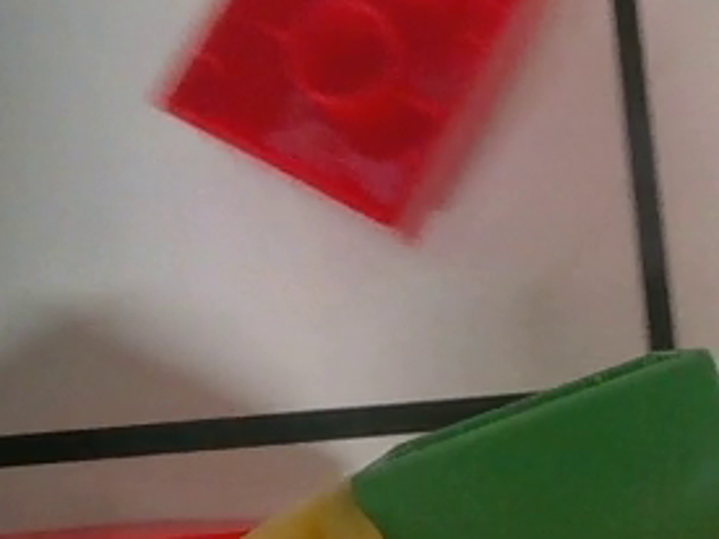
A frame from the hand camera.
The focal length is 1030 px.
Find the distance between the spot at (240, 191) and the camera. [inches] 5.6in or so.
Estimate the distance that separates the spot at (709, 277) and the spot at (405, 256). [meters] roughly 0.040m
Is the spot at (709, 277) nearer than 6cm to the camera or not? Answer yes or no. No.
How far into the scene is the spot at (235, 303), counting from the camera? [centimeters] Its depth is about 14.1cm.
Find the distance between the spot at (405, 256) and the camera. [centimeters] That's 13.8cm.
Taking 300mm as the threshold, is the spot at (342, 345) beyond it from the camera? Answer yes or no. No.
